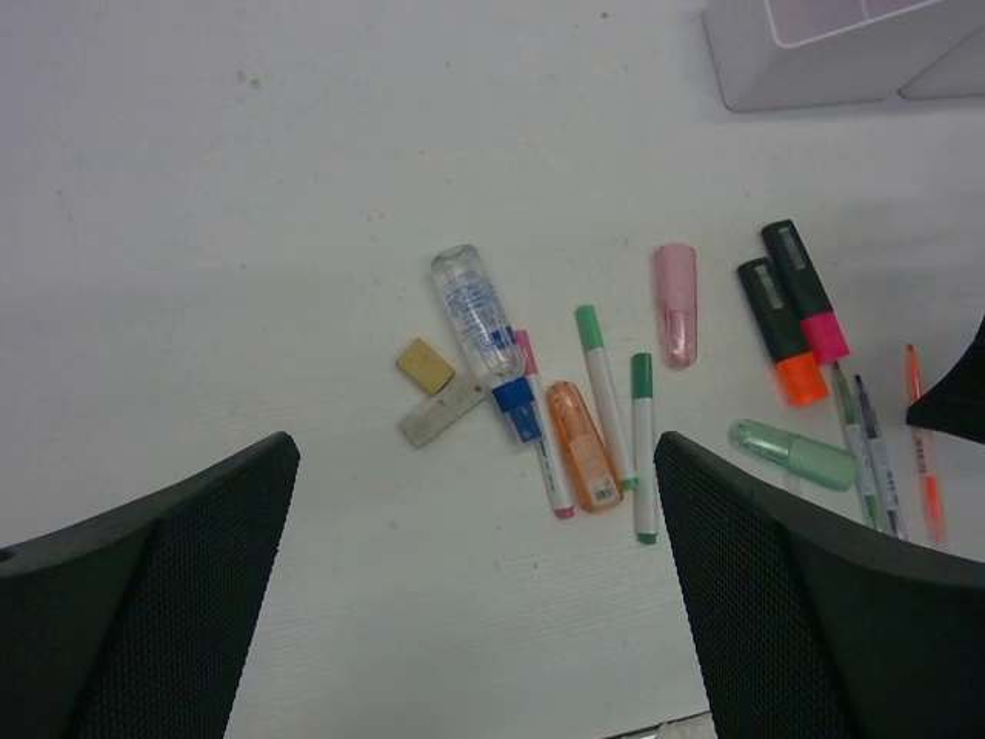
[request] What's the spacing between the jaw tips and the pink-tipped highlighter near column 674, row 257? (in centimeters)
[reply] 30.7 centimetres
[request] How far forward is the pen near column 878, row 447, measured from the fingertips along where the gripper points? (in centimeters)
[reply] 15.4 centimetres
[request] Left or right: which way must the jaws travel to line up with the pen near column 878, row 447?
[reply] Right
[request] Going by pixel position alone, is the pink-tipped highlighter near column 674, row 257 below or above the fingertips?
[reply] Above
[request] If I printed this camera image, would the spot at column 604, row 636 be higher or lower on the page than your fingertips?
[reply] Lower
